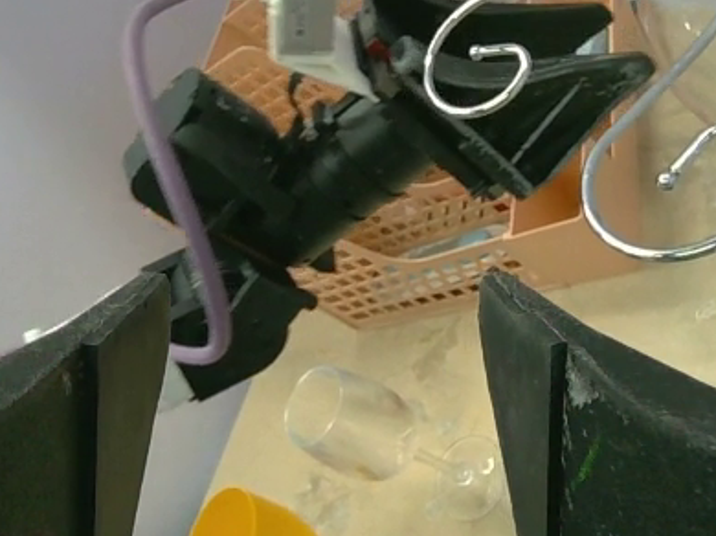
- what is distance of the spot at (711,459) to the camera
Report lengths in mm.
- 62 millimetres.
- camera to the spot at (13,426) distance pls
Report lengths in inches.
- 3.0 inches.
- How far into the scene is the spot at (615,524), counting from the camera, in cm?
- 8.3 centimetres.
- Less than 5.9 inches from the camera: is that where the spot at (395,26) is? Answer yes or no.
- No.
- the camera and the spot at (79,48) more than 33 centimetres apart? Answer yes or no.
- Yes.
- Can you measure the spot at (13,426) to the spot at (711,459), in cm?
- 6.8 centimetres.
